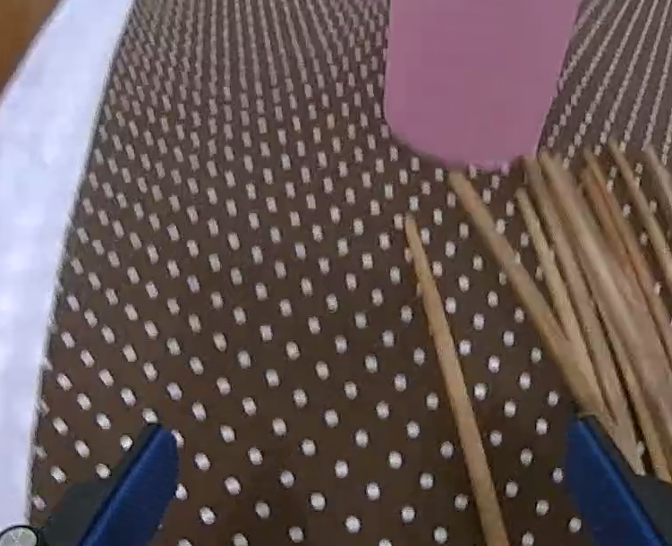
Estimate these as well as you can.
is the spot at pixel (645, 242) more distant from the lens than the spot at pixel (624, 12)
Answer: no
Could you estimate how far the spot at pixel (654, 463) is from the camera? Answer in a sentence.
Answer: The depth is 6.0 inches.
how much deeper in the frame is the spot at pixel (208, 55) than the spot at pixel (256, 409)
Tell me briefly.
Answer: 5.2 inches.
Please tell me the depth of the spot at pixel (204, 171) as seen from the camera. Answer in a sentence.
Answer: It's about 9.3 inches away.
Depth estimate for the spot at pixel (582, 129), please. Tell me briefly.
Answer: 10.4 inches.
